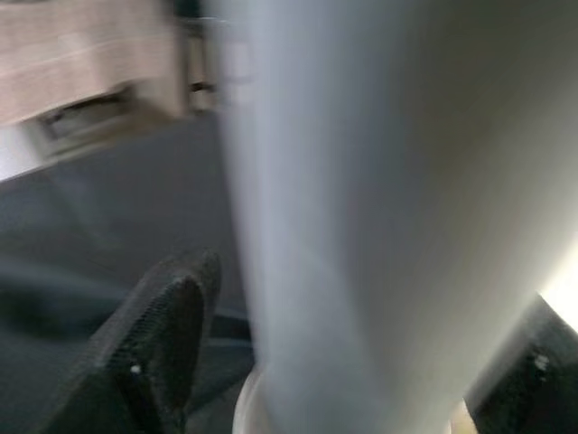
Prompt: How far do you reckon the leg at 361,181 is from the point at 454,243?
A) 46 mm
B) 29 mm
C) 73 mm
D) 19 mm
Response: D

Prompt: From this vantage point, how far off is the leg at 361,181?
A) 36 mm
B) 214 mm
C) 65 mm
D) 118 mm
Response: C

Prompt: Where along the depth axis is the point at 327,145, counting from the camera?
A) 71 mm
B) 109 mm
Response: A

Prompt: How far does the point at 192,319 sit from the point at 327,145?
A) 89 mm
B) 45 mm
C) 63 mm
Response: B

